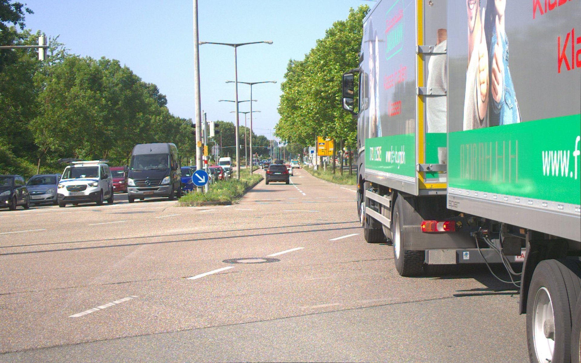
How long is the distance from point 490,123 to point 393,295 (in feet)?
13.4

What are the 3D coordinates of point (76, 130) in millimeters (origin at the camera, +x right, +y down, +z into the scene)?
(-15060, -3334, 73439)

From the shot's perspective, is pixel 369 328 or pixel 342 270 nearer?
pixel 369 328

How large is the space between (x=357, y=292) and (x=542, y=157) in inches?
222

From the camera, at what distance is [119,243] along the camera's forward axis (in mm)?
19164

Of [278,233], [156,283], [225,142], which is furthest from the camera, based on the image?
[225,142]

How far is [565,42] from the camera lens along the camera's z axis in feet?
19.1

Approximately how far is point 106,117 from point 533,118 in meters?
70.1

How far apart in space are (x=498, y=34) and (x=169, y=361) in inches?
137

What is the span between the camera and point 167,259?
15932 millimetres

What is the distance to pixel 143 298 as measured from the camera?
11.6 meters

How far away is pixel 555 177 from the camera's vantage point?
607 cm

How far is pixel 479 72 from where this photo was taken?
805cm

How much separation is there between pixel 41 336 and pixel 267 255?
7.05 metres

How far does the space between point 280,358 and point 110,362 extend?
1330mm

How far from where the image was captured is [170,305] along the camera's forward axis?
11.1 m

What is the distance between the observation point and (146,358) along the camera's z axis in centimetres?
816

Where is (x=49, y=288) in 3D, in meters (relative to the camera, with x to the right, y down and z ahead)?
(-2.95, 1.36, 12.81)

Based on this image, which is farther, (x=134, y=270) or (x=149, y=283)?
(x=134, y=270)

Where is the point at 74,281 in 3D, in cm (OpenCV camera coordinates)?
(-275, 132, 1333)

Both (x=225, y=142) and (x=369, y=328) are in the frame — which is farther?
(x=225, y=142)

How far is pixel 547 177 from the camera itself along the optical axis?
6.22 metres

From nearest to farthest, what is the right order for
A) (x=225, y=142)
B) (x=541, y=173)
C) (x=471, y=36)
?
1. (x=541, y=173)
2. (x=471, y=36)
3. (x=225, y=142)
